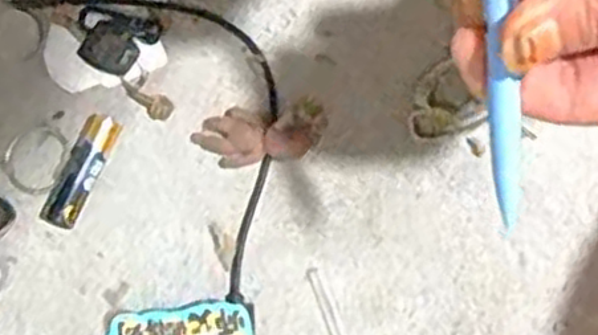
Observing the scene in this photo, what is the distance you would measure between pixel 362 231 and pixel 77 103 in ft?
0.445

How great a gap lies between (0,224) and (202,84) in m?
0.104

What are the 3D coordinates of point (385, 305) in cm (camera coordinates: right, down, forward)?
(3.6, 5.7, 37.2)

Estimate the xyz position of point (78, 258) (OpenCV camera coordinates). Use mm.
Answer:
(-94, 39, 368)

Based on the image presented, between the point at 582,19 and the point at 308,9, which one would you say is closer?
the point at 582,19

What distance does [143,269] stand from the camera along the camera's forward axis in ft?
1.208

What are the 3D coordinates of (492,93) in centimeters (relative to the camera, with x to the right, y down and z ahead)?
(5.0, -2.0, 22.6)

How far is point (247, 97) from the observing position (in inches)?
14.83

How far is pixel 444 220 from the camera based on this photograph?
37.6cm

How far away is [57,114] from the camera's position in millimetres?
370

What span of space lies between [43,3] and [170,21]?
5.7 centimetres

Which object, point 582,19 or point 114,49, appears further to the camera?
point 114,49

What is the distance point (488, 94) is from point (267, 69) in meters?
0.165

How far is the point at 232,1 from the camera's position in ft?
1.254

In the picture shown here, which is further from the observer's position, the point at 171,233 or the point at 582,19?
the point at 171,233

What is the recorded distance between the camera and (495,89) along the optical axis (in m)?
0.225

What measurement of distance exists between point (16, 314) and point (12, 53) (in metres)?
0.113

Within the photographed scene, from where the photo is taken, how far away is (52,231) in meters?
0.368

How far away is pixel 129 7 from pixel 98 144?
0.211ft

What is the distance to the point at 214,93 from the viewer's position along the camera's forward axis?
37.6cm

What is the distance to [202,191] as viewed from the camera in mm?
373
